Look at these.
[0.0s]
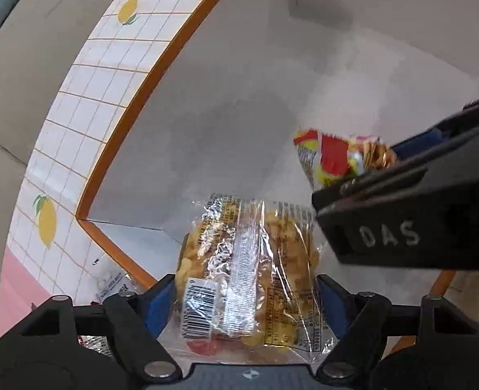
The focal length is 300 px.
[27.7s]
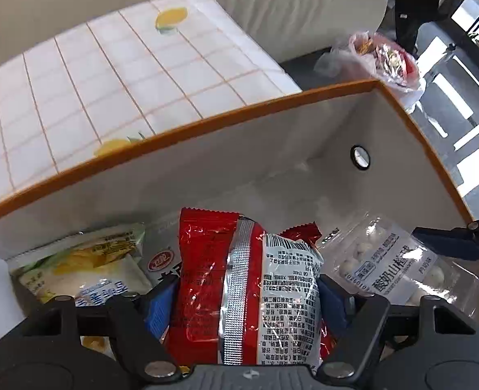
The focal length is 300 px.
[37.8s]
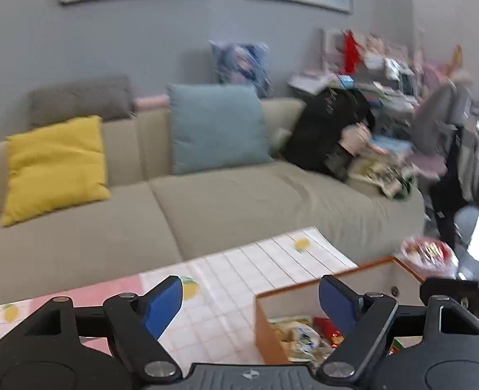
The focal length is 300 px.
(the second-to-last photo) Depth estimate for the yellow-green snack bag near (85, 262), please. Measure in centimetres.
approx. 16.9 centimetres
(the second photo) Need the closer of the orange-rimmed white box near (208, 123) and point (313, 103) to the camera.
the orange-rimmed white box near (208, 123)
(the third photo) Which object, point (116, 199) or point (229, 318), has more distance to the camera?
point (116, 199)
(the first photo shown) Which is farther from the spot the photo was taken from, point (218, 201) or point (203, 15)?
point (203, 15)
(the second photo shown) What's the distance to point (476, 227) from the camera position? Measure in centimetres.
approx. 14.0 centimetres
